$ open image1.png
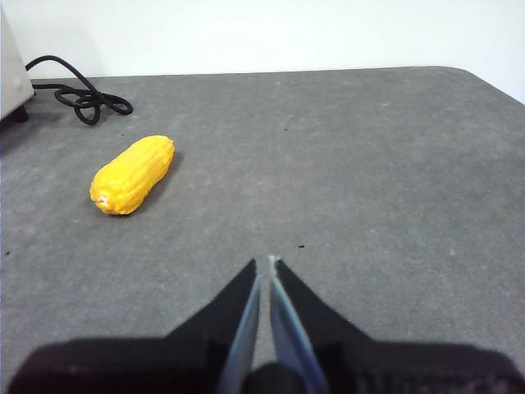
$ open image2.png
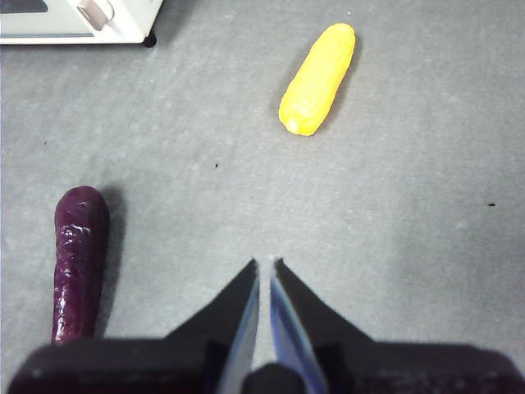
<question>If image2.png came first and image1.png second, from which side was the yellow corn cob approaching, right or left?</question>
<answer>right</answer>
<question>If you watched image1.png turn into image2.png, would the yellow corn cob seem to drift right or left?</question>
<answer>right</answer>
